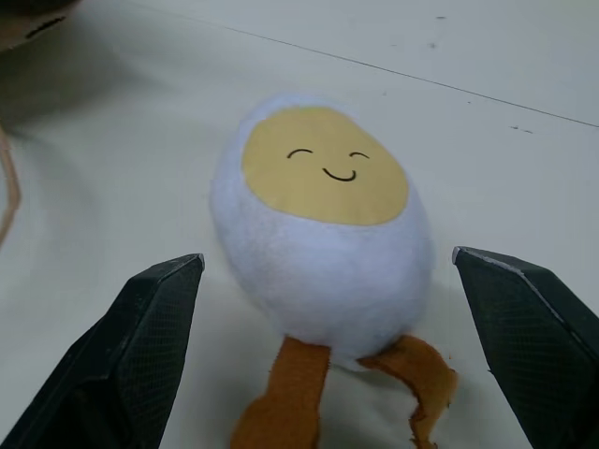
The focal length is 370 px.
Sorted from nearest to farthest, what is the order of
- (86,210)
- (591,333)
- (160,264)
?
(591,333) → (160,264) → (86,210)

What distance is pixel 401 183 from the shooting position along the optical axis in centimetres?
12.0

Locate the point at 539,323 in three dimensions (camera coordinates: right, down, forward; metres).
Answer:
(0.046, 0.019, 0.069)

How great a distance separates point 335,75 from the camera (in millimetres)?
215

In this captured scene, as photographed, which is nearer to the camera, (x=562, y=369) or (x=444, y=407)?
(x=562, y=369)

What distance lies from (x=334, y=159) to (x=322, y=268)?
1.45 inches

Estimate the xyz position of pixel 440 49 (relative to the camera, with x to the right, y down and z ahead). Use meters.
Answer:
(0.098, -0.118, 0.245)

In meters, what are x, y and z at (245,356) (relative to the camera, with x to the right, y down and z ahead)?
(-0.014, 0.038, 0.104)

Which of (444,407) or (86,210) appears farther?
(86,210)

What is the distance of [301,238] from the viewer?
9.4cm

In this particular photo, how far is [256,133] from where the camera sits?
121mm

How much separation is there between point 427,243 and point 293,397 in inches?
2.60

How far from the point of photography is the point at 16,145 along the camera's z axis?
0.162 m

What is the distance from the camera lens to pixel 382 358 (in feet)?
0.338

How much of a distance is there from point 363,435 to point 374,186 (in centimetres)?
7.1

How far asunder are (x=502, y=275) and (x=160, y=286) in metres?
0.073

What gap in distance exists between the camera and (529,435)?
0.234ft

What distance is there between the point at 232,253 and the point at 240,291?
0.047 ft

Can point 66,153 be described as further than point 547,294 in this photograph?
Yes

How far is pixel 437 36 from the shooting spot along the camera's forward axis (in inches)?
10.08

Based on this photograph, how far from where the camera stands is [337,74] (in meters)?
0.216

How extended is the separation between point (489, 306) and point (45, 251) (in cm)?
14.5

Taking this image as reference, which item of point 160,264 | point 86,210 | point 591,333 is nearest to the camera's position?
point 591,333
